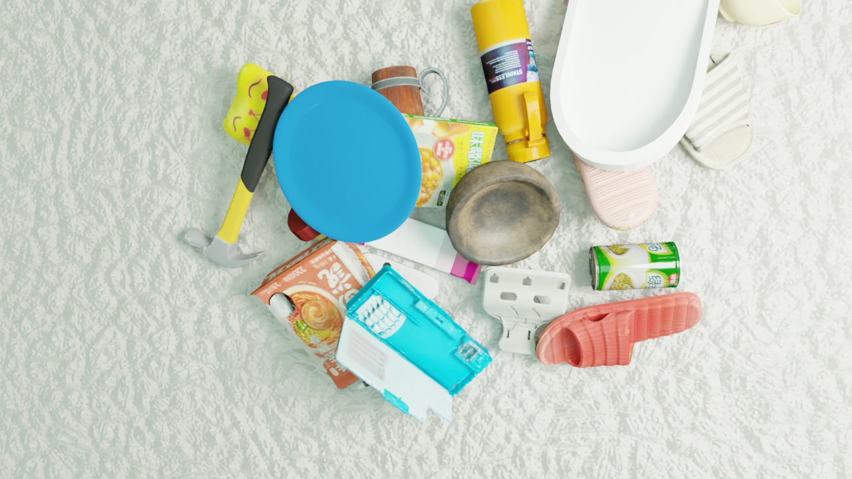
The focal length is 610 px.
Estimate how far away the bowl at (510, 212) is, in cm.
87.2
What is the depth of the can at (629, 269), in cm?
88.6
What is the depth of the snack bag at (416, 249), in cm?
94.5
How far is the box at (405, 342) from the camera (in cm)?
89.3
